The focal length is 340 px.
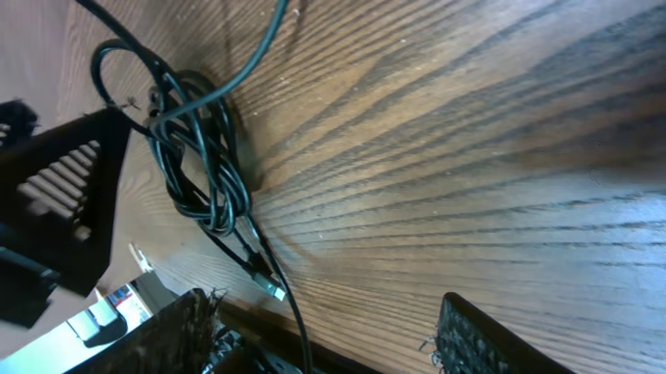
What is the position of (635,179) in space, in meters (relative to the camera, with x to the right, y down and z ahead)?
(0.082, -0.002, 0.090)

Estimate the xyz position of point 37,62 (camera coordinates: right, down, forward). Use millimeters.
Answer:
(-438, -183, 501)

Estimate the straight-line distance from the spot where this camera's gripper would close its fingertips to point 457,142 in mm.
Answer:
71

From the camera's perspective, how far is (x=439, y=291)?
163mm

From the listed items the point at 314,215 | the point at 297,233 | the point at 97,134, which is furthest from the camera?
the point at 297,233

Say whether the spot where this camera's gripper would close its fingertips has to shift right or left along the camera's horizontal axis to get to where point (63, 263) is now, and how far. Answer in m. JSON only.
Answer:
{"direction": "left", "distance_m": 0.112}

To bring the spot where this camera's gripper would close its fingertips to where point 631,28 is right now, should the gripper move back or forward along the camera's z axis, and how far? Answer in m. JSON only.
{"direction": "back", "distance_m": 0.018}

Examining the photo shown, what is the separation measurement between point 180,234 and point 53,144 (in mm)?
325

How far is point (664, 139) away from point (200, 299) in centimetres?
12.3

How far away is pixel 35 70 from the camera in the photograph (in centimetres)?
53.8

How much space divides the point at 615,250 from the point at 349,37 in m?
0.113

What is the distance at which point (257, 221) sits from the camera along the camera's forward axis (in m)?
0.261

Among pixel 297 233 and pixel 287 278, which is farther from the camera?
pixel 287 278

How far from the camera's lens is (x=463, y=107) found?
0.111 metres

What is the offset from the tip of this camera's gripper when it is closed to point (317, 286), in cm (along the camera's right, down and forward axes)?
(-0.9, 4.0, 15.4)

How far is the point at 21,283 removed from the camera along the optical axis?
0.466 feet

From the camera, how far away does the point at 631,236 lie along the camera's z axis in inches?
3.82

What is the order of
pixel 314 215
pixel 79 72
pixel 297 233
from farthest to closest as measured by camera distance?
pixel 79 72, pixel 297 233, pixel 314 215

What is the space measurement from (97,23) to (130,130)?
0.553 ft

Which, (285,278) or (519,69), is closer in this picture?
(519,69)

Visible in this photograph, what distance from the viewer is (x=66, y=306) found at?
70.7 cm

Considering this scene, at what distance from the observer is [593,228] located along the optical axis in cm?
10.2

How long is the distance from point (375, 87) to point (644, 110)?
0.259ft

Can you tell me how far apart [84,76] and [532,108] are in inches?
17.79

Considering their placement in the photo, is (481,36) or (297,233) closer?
(481,36)

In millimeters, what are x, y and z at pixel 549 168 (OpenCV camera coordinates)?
(67, -5, 103)

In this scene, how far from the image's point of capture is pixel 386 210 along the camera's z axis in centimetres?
16.0
